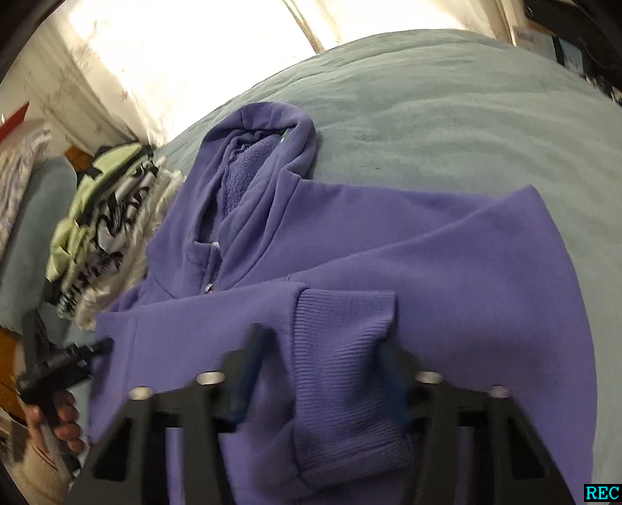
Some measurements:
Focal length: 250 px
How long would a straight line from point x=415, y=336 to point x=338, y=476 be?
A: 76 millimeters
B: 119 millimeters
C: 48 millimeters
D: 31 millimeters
A
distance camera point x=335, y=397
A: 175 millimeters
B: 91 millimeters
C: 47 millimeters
B
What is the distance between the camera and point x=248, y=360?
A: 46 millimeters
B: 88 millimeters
B
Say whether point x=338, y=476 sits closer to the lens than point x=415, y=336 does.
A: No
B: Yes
B
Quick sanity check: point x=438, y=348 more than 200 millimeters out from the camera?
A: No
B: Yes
A
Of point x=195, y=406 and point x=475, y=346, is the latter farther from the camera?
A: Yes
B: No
A
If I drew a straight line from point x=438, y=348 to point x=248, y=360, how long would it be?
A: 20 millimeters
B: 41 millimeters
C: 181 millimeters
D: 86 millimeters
D
